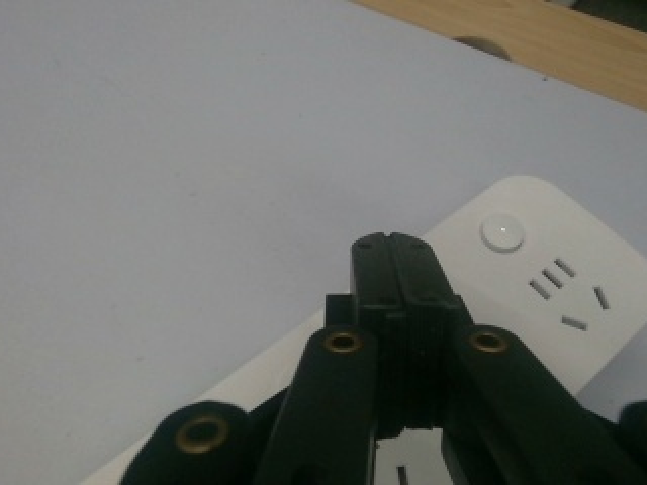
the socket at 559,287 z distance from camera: 13.7 centimetres
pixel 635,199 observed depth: 18.6 centimetres
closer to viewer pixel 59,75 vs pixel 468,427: pixel 468,427
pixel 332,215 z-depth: 19.1 centimetres
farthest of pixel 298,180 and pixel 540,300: pixel 298,180
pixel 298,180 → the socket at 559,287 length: 11.6 centimetres
